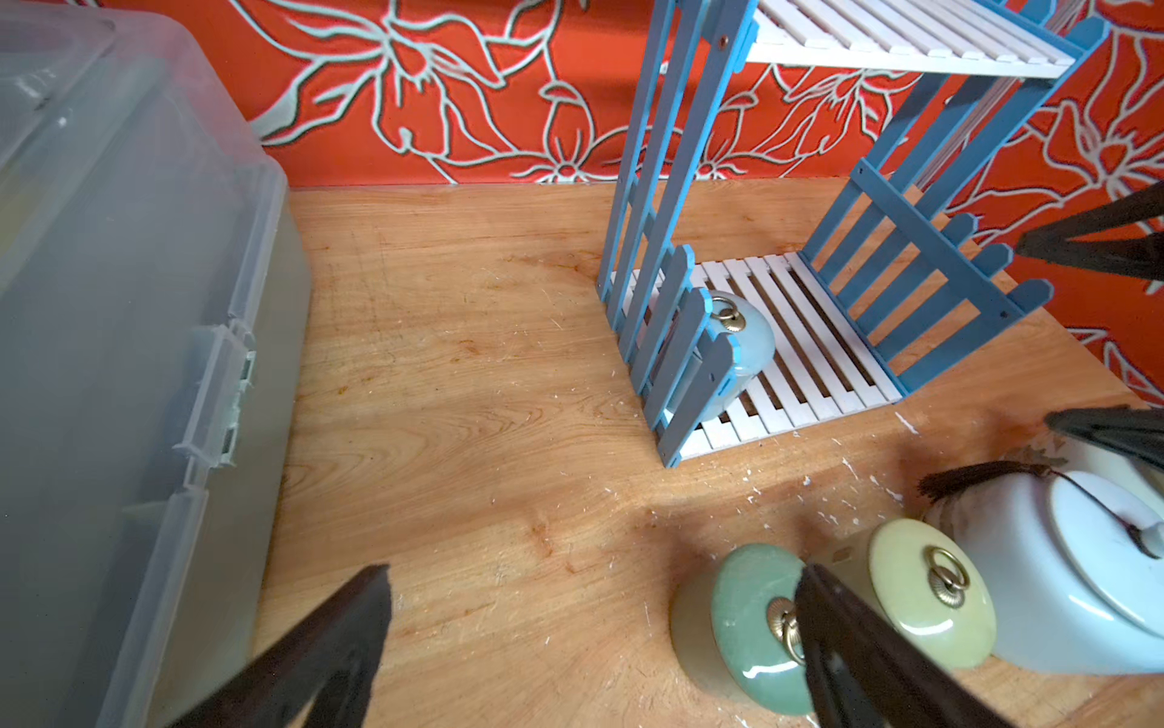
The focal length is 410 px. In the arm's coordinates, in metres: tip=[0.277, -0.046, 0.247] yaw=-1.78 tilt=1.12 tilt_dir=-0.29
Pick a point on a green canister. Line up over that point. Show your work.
Green canister: at (749, 619)
Spot straight below the gripper: (535, 648)
Offset right in the picture ~ 0.115 m
Offset up in the picture ~ 0.009 m
Picture right, in the arm's axes = (cos(yaw), sin(yaw)) = (cos(-1.78), sin(-1.78)) = (-0.208, -0.978)
Picture up, in the arm's axes = (-sin(yaw), cos(yaw)) = (0.978, -0.208)
Move = offset right * picture right + offset up * picture up = 0.115 * (-0.208, -0.978) + 0.009 * (0.978, -0.208) = (-0.015, -0.114) m
New position = tip + move = (0.277, -0.046) + (-0.015, -0.114) = (0.262, -0.160) m
Length of the move = sqrt((-0.015)**2 + (-0.114)**2) = 0.115 m
Already lined up (within 0.02 m)? 0.115 >= 0.02, so no
